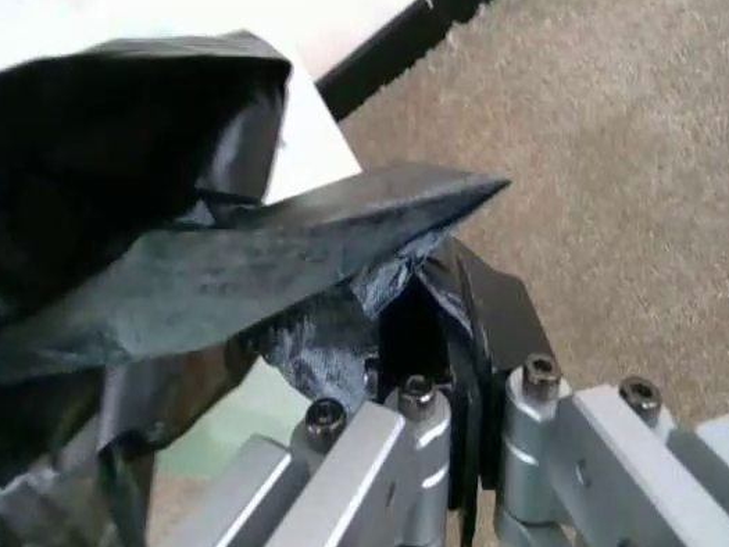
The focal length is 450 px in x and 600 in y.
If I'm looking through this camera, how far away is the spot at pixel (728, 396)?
11.7 in
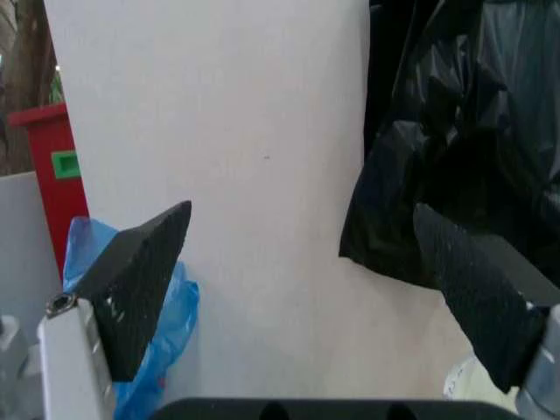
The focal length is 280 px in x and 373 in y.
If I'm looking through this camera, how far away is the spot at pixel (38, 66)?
27.1 in
